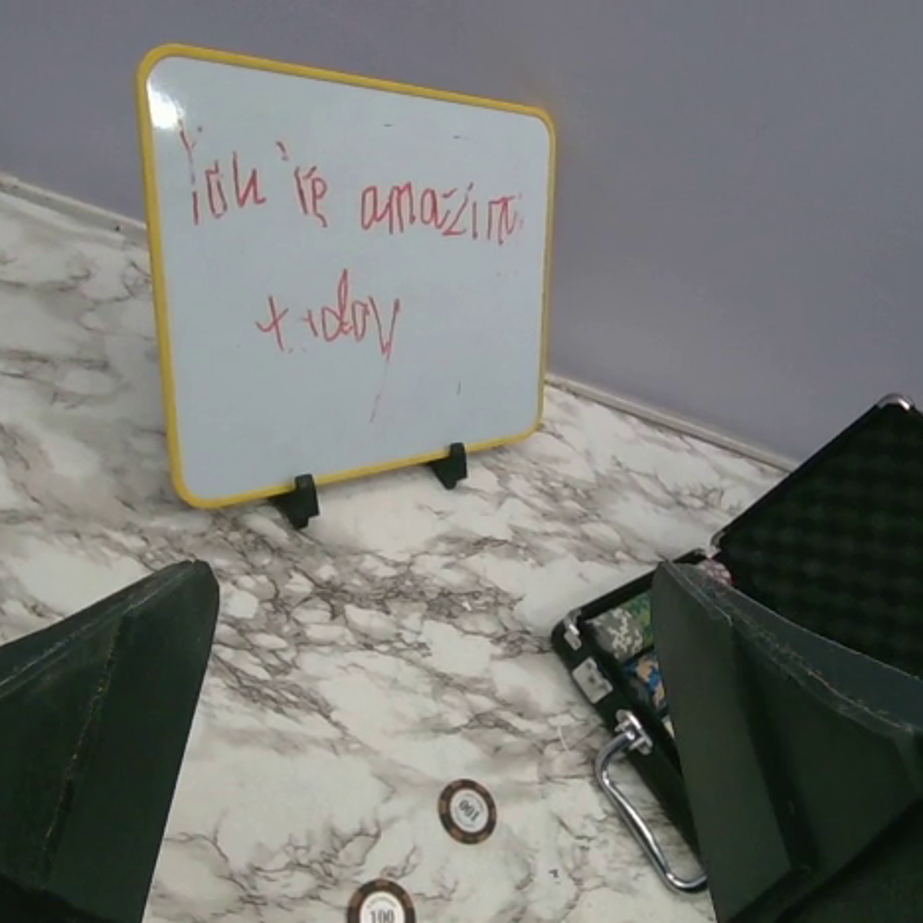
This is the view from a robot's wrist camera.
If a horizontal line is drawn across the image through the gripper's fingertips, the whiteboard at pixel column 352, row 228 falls above it.
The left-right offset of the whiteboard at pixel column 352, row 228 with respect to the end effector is 7.3cm to the left.
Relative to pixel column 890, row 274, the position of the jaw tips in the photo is lower.
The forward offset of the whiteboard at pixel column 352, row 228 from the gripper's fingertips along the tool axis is 40.6cm.
